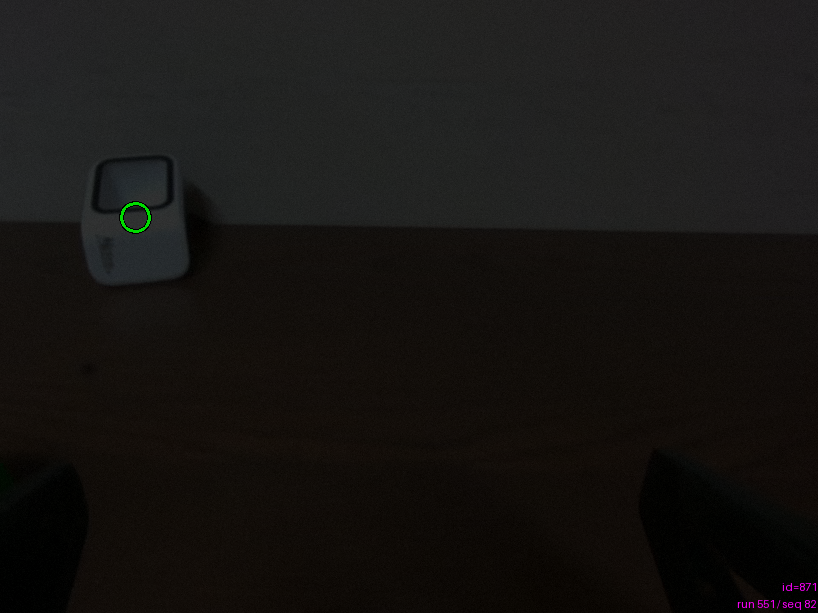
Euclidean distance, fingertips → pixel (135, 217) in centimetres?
43.2 centimetres
